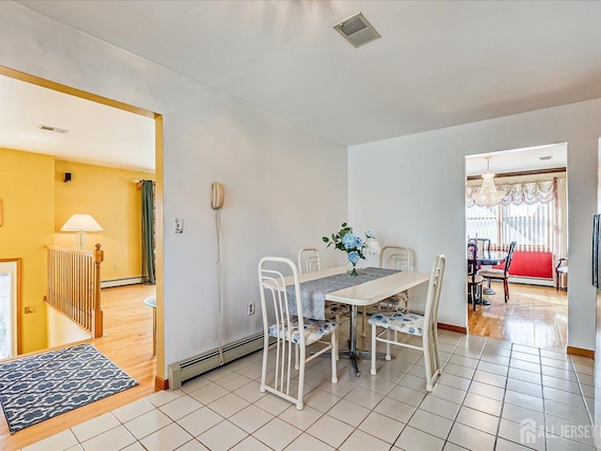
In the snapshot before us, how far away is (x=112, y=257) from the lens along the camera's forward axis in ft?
20.0

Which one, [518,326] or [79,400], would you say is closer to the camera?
[79,400]

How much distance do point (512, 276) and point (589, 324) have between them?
4.25m

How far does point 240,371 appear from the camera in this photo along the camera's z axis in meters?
2.65

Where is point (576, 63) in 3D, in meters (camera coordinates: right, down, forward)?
(2.06, -1.21, 2.35)

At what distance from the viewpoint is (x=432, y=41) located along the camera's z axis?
2.05 m

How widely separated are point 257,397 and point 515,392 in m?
1.94

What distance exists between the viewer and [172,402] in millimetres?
2151

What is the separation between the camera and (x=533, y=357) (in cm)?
299

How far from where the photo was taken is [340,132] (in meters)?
4.03

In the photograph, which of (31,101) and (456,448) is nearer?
(456,448)

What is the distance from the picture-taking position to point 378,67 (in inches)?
93.6

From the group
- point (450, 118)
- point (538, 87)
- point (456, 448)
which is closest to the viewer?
point (456, 448)

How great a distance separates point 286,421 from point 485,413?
4.34ft

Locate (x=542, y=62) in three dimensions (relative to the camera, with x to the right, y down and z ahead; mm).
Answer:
(1800, -1213, 2334)

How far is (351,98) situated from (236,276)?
2037mm

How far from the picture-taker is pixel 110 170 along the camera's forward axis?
6.08m

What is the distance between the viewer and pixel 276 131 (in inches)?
135

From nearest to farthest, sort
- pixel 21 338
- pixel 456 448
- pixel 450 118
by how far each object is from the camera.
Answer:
pixel 456 448 < pixel 450 118 < pixel 21 338

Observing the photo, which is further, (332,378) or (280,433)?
(332,378)

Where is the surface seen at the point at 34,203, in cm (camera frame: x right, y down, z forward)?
(-418, -35, 472)

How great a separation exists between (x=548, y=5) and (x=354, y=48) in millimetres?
1078

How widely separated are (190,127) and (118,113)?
1256 mm
